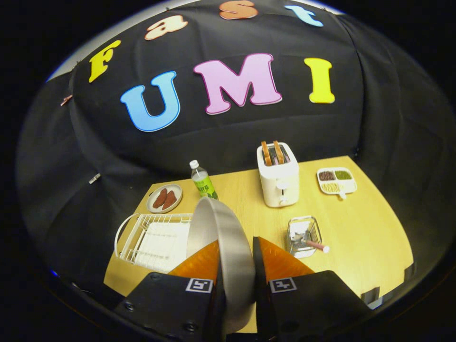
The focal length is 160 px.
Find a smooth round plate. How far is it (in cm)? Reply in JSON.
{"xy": [173, 186], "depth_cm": 72.1}
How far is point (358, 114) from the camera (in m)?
0.656
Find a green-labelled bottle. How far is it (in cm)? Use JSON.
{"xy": [200, 177], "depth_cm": 51.6}
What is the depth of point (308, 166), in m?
0.681
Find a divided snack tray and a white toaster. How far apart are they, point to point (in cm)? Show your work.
Divided snack tray: at (335, 177), depth ≈ 55.1 cm
White toaster: at (280, 174), depth ≈ 43.5 cm
Difference in the image plane ≈ 26.6 cm
Depth difference = 55.1 - 43.5 = 11.6 cm
Distance = √(difference in the image plane² + depth difference²) = √(26.6² + 11.6²) = 29.0 cm
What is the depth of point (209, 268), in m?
0.085
